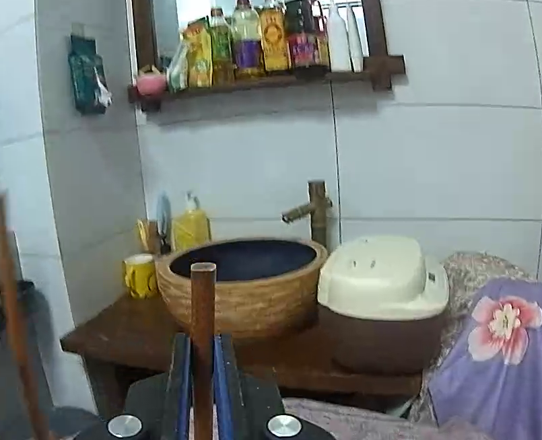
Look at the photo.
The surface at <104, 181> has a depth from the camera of 104 cm.
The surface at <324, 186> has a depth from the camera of 103 cm.
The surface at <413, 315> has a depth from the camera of 62 cm.
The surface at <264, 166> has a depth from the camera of 114 cm.
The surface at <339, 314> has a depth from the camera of 66 cm.
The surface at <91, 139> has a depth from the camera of 99 cm.
